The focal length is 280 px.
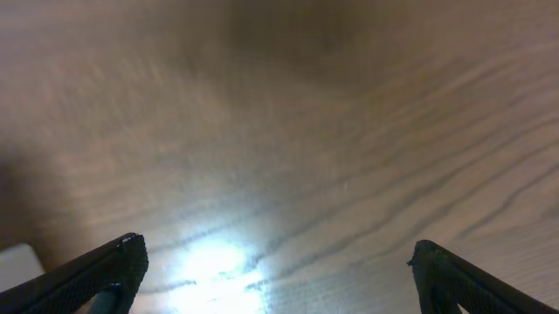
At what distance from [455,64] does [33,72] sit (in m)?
0.274

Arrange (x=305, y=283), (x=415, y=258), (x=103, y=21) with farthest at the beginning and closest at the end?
(x=305, y=283) → (x=103, y=21) → (x=415, y=258)

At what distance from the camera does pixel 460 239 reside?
0.202 metres

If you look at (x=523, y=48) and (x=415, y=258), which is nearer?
(x=415, y=258)

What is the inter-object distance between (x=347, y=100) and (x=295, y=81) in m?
0.036

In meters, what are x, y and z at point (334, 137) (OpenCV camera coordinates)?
(0.038, -0.012, 0.190)

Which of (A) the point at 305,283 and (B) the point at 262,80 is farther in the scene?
(A) the point at 305,283

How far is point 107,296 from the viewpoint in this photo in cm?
7.9

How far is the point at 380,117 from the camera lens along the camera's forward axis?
0.620 ft

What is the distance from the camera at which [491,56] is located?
18.5 centimetres

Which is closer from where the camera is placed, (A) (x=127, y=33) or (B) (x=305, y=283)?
(A) (x=127, y=33)

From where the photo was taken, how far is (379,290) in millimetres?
207

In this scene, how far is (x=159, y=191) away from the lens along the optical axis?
192mm

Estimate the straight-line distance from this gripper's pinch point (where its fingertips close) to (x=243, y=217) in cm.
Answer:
10.4

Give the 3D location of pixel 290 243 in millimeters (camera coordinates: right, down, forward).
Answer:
(9, 62, 200)

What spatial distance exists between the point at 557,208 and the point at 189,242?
0.263 meters

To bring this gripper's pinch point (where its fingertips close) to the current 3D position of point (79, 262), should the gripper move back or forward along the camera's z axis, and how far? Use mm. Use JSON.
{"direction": "back", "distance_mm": 20}

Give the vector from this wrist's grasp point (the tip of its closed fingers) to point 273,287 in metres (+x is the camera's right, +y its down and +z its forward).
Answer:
(-0.002, 0.060, 0.109)

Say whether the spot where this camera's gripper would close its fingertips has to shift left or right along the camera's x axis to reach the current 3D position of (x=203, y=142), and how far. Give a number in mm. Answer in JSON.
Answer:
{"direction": "left", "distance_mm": 49}

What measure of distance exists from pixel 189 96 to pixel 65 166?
0.319ft

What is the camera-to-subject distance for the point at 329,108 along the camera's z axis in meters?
0.187

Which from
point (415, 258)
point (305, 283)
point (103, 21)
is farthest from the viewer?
point (305, 283)

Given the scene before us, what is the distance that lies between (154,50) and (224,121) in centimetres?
6.3

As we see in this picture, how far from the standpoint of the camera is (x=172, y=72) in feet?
0.596

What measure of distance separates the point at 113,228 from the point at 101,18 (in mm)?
138

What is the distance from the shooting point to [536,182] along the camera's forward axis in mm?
198

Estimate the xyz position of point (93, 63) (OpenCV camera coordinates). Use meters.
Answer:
(-0.117, -0.059, 0.180)
